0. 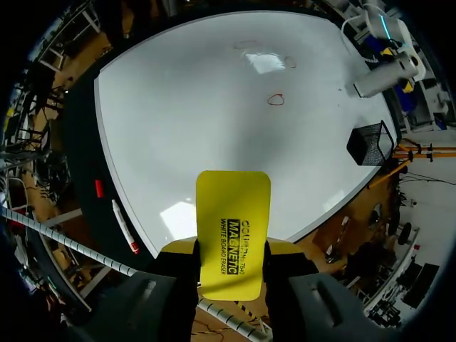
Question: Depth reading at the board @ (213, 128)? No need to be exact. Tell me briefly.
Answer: The board @ (213, 128) sits about 247mm away.

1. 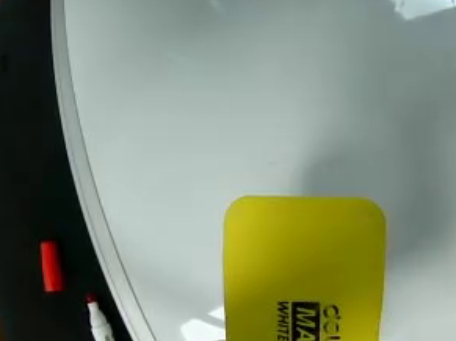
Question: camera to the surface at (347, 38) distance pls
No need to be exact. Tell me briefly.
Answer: Estimated at 202mm.

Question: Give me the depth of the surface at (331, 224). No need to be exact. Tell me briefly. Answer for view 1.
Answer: The depth is 85mm.

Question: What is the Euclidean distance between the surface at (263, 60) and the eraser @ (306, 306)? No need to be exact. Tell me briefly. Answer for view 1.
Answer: They're about 171mm apart.

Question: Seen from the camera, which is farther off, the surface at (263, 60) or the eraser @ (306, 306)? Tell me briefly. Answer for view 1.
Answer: The surface at (263, 60), I'd say.

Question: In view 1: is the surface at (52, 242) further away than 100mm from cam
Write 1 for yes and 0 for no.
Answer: 1

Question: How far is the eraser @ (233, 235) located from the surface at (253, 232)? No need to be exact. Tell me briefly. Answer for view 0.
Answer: Estimated: 12mm.

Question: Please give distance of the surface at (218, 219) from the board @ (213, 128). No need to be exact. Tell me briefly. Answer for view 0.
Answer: My estimate is 193mm.

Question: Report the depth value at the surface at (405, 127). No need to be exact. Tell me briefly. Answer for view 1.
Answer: 183mm, roughly.

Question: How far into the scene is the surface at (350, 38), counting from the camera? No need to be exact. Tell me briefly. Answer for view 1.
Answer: Roughly 202mm from the viewpoint.

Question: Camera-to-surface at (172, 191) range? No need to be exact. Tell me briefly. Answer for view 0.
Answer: Depth: 246mm.

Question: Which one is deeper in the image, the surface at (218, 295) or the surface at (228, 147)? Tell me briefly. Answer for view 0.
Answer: The surface at (228, 147) sits farther back.

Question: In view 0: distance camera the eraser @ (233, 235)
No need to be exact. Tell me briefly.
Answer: The eraser @ (233, 235) sits about 87mm away.

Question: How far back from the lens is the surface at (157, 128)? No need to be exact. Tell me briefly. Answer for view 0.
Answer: 238mm.

